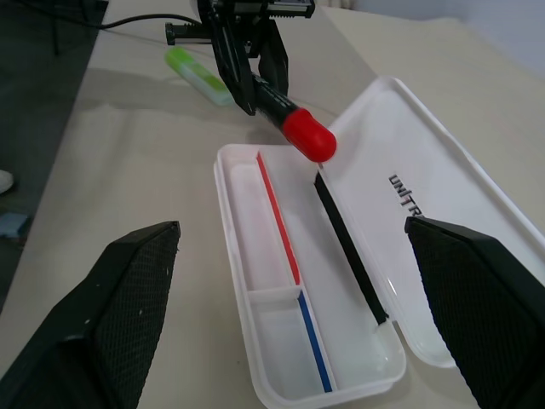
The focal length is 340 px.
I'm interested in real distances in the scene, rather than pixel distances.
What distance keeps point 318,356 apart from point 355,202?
0.11 meters

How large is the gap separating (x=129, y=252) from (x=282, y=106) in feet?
0.54

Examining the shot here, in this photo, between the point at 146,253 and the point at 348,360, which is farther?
the point at 348,360

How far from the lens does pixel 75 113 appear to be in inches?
12.14

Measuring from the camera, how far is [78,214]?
238mm

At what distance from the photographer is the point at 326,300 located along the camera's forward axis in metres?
0.22

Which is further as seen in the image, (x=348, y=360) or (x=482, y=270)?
(x=348, y=360)

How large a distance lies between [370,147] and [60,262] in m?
0.23

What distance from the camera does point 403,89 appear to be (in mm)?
239

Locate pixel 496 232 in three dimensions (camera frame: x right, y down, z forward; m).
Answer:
(0.121, 0.015, 0.177)

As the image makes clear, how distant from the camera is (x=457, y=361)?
0.247 feet

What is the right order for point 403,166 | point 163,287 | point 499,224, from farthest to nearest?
point 403,166 → point 499,224 → point 163,287

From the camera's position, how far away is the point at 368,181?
0.813 feet

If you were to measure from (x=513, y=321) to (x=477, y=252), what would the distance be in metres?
0.02

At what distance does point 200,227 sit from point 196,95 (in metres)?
0.18

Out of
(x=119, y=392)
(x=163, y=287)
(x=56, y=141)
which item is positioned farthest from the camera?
(x=56, y=141)

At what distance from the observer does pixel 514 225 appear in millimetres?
170

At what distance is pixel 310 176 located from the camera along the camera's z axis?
28.9 cm

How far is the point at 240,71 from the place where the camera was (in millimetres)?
215

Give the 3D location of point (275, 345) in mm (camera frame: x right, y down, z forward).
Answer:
(4, 83, 196)

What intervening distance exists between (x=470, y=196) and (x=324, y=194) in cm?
10.5

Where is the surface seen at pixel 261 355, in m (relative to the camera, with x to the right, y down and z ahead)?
(-0.004, 0.087, 0.191)

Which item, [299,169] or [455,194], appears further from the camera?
[299,169]
